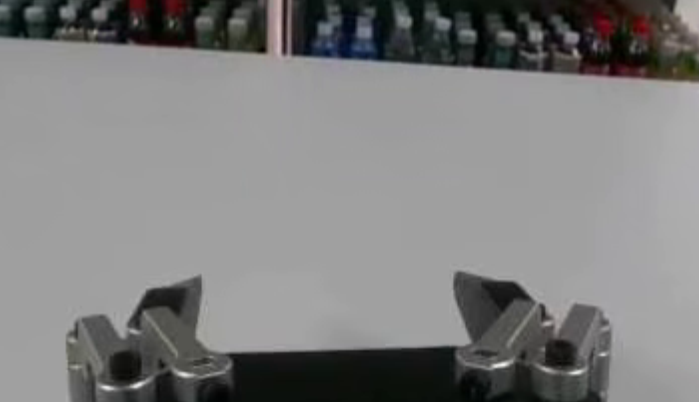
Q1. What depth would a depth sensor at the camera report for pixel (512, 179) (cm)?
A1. 41.5 centimetres

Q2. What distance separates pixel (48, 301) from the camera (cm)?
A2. 29.5 centimetres

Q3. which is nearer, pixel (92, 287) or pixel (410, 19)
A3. pixel (92, 287)

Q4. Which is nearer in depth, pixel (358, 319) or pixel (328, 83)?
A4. pixel (358, 319)

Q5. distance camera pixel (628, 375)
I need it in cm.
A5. 28.1 centimetres

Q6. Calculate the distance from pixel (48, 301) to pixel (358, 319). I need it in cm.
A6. 14.0 centimetres

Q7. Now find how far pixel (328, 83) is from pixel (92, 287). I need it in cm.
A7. 27.8 centimetres

